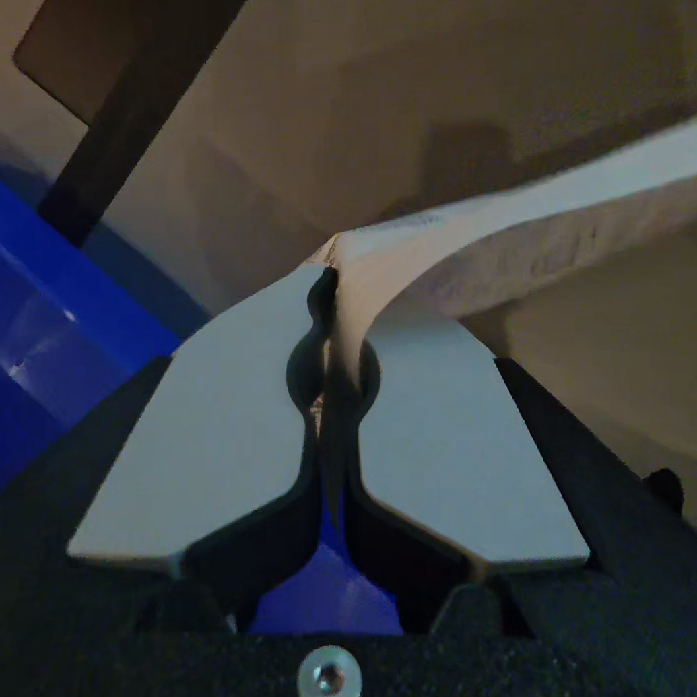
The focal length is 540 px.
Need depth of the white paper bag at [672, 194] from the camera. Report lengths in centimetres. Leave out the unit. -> 11.3
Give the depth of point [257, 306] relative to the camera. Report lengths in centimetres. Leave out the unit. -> 10.9
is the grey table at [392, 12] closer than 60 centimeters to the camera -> yes
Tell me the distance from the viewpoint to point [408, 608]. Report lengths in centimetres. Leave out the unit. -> 7.7
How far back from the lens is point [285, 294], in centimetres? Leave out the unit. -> 11.2
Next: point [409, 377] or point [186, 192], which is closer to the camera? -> point [409, 377]
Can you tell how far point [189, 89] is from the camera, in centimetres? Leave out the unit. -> 35.0
